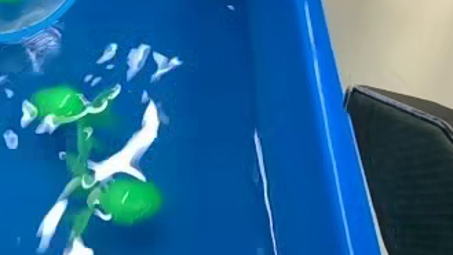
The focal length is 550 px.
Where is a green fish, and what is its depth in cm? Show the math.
Pixel: (128, 199)
Opposite edges: (104, 211), (155, 186)
Size in pixels = √((155 - 104)² + (211 - 186)²) = 57 px
True size ≈ 2.0 cm
Depth = focal length × true size / size in pixels = 550 × 2.0 / 57 = 19.3 cm
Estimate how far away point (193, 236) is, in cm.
19.9
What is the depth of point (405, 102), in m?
0.086
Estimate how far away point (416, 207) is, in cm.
7.9
